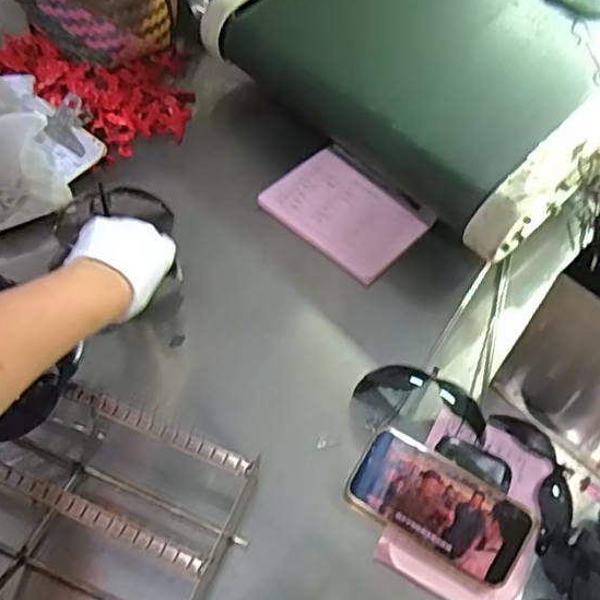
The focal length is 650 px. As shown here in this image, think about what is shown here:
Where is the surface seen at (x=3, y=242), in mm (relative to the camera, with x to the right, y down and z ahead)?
(-335, -66, 743)

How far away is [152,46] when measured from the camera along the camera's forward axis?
926 millimetres

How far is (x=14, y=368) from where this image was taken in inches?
17.17

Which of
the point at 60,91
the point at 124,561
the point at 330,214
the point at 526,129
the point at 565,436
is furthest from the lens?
the point at 60,91

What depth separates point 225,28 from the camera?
2.735 feet

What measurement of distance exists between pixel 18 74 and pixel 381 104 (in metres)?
0.51

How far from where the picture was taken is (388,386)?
0.67 m

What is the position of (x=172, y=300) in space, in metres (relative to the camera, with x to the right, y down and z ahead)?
(-0.146, 0.000, 0.747)

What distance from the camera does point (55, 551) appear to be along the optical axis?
2.036 ft

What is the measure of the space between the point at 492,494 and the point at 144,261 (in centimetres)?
37.2

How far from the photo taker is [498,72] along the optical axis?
30.19 inches

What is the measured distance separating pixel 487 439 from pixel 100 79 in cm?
68.8

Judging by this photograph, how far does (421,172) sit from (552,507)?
379 mm

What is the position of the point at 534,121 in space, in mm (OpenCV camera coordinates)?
(262, -198, 725)

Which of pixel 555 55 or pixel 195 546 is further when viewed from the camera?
pixel 555 55

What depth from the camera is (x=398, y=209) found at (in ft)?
2.67

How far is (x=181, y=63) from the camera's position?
0.94 m

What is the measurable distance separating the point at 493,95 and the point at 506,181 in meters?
0.14

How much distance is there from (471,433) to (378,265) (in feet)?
0.71

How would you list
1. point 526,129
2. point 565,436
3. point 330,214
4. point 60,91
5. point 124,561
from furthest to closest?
point 60,91 → point 330,214 → point 526,129 → point 565,436 → point 124,561

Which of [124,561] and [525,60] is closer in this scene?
[124,561]

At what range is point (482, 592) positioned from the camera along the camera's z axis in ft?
1.83

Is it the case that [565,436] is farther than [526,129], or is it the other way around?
[526,129]
